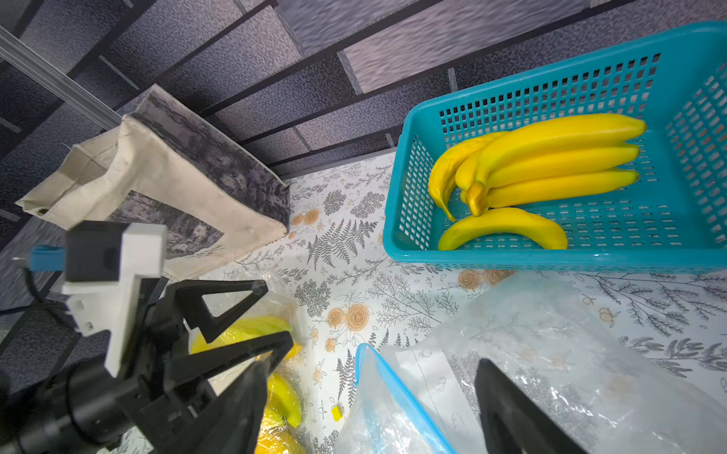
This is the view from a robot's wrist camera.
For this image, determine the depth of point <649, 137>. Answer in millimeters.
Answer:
335 millimeters
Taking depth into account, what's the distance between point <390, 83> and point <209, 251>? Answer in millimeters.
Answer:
494 millimeters
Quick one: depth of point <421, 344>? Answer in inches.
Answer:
13.3 inches
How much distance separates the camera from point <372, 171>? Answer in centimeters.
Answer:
54.8 centimeters
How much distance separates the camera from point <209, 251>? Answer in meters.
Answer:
0.553 meters
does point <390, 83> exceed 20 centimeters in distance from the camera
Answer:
Yes
